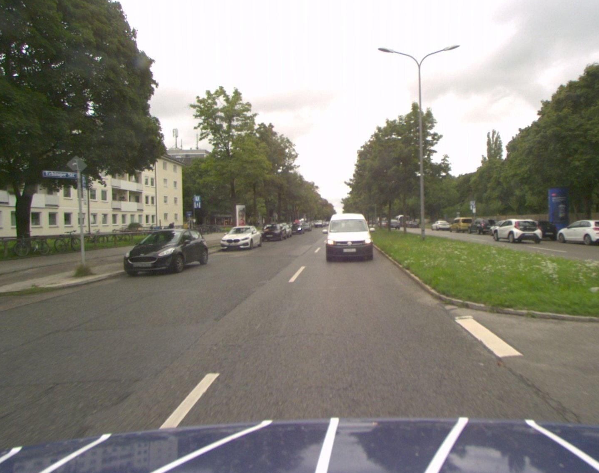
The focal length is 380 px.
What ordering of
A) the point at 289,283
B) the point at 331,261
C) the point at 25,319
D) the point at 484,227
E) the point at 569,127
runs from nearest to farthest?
the point at 25,319, the point at 289,283, the point at 331,261, the point at 569,127, the point at 484,227

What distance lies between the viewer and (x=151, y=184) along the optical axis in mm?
61385

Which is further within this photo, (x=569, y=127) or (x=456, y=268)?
(x=569, y=127)

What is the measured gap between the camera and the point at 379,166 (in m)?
24.4

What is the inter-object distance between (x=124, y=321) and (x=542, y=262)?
414 inches

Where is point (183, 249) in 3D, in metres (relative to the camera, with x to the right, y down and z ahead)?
(-3.90, 0.42, 13.59)

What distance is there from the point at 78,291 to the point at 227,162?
22279 millimetres

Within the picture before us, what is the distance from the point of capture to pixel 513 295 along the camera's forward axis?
21.2 feet

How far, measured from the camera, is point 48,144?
15.5 metres

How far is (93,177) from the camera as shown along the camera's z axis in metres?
20.3

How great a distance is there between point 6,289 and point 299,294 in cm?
852

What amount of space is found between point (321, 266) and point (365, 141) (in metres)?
21.8

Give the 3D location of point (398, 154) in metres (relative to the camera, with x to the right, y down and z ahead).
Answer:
(6.24, -5.06, 22.94)

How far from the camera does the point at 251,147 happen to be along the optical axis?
28.6 meters

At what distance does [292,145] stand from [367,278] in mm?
38432

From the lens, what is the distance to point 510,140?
7410 centimetres

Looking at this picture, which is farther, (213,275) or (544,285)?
(213,275)

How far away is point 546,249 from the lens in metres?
17.1

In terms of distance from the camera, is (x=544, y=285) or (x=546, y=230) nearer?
(x=544, y=285)

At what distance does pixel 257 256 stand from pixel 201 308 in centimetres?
1054

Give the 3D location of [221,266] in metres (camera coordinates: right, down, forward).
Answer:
(-2.95, 1.16, 15.33)

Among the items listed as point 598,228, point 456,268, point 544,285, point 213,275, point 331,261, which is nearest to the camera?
point 544,285

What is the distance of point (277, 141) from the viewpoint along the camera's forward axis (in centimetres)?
4356
